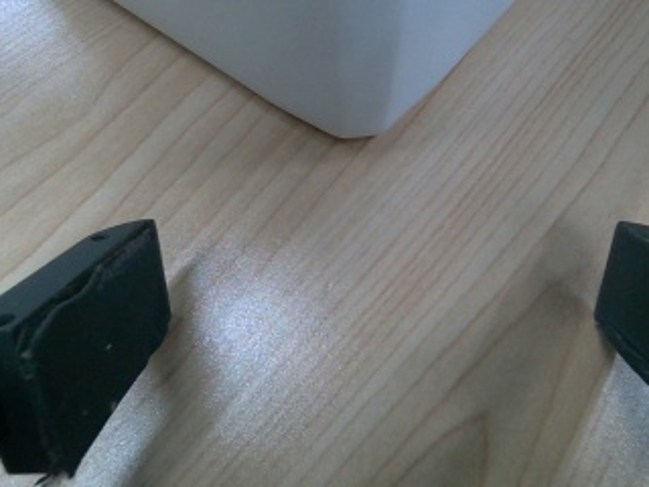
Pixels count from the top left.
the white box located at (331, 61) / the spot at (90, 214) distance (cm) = 7
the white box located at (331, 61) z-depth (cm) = 8
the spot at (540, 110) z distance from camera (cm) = 12
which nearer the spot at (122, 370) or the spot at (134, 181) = spot at (122, 370)
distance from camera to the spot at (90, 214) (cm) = 11
